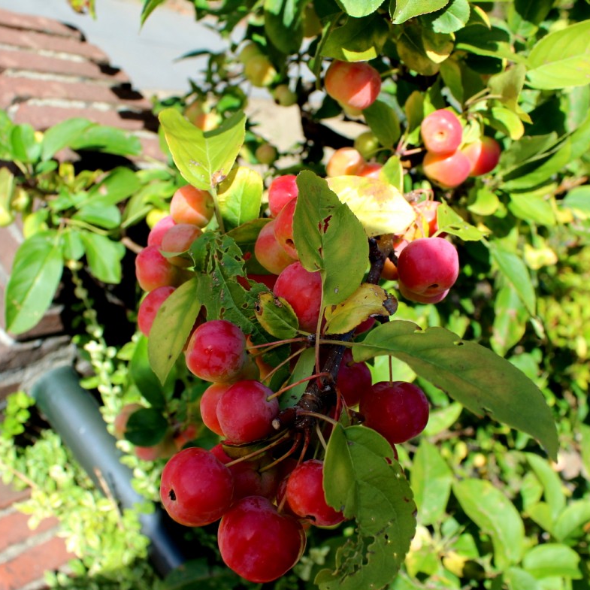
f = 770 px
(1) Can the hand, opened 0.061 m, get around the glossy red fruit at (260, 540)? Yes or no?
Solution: yes
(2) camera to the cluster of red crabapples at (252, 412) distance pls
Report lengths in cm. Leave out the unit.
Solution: 26.1
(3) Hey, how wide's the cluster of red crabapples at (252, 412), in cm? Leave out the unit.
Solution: 10.8
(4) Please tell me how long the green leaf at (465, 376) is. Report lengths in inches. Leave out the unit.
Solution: 2.5
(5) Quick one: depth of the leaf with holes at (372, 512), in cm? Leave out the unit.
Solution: 24.4
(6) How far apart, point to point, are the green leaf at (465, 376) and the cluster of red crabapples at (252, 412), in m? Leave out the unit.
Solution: 0.072
